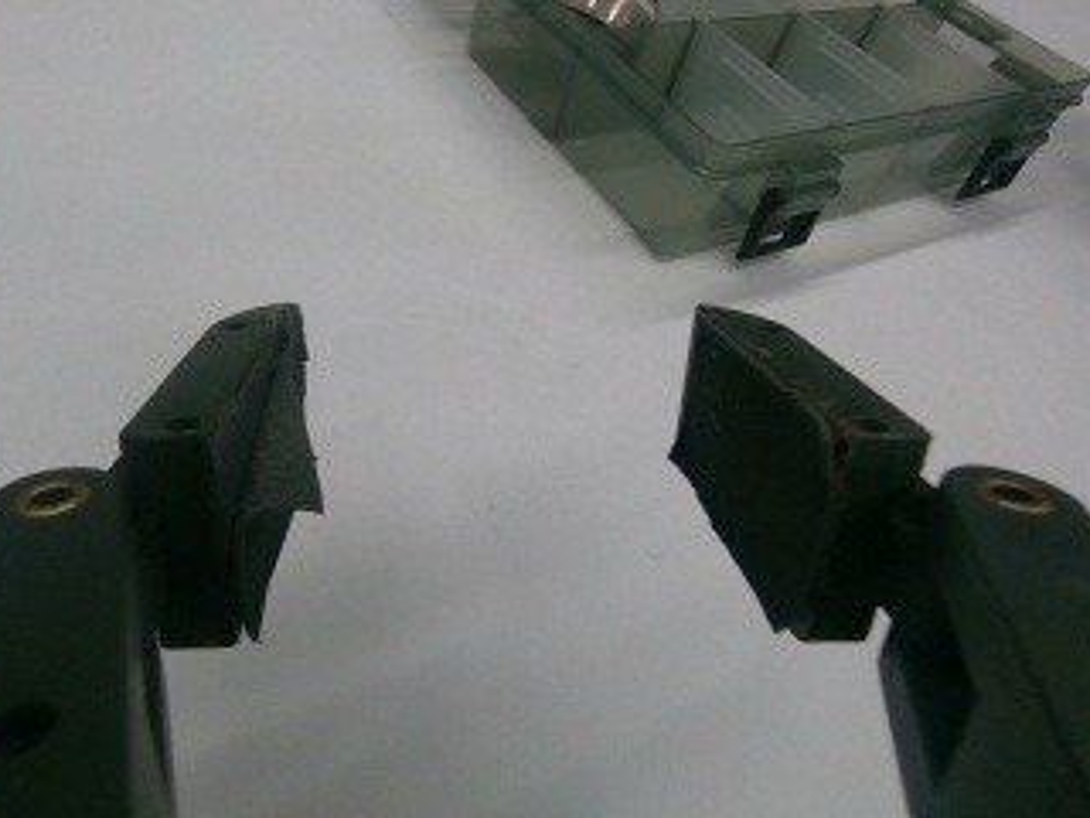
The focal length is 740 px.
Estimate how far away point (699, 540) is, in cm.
16.9
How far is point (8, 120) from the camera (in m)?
0.211
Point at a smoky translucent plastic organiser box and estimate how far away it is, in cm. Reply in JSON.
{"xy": [754, 117], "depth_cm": 23.4}
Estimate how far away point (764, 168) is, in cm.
20.7
